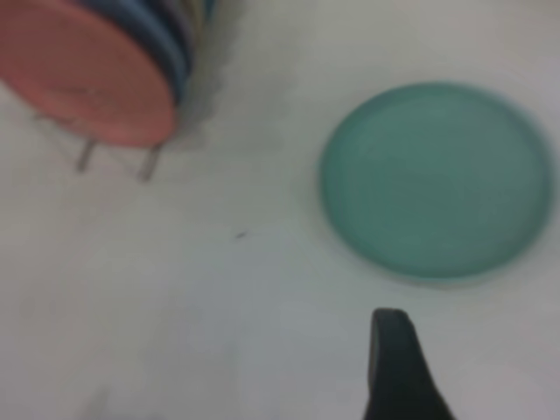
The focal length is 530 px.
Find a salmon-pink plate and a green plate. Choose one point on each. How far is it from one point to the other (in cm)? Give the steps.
Salmon-pink plate: pixel (71, 63), depth: about 50.4 cm
Green plate: pixel (436, 171), depth: about 49.2 cm
Gap across the image: about 35.4 cm
Depth gap = 50.4 - 49.2 = 1.2 cm
Distance = sqrt(gap across the image^2 + depth gap^2) = sqrt(35.4^2 + 1.2^2) = 35.4 cm
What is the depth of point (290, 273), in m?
0.49
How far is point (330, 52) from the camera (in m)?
0.60
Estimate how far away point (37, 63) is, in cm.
51.5
